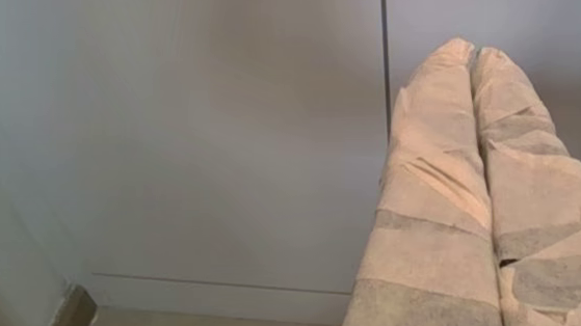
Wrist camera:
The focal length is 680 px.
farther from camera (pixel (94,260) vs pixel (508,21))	pixel (94,260)
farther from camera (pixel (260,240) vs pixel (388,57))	pixel (260,240)
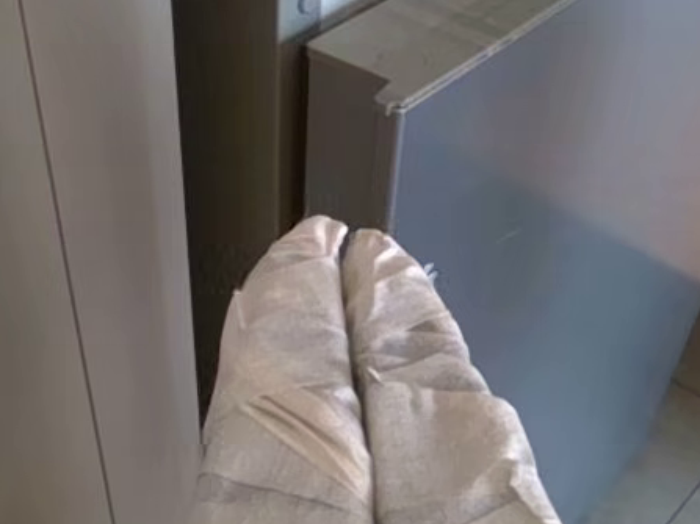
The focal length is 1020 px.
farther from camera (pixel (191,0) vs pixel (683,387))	pixel (683,387)
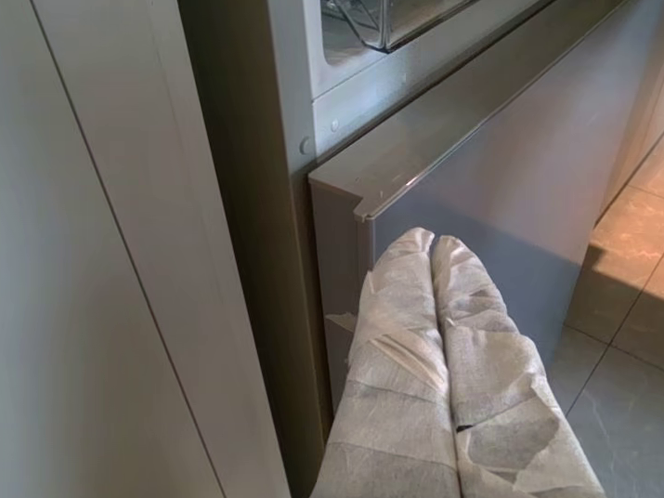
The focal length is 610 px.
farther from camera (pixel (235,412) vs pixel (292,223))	pixel (235,412)
